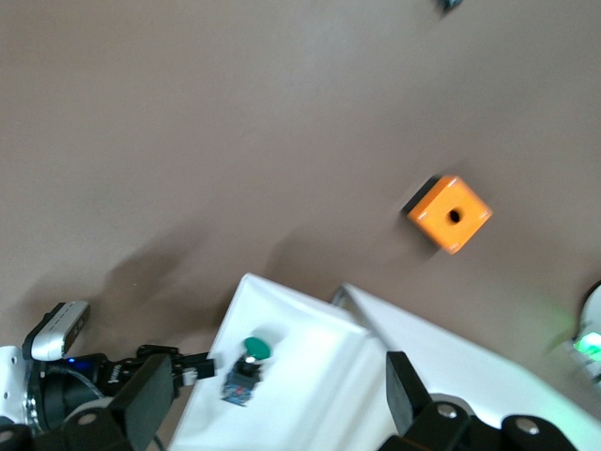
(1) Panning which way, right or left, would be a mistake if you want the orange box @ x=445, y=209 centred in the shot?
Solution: Left
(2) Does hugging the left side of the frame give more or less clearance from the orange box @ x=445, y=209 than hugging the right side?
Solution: More
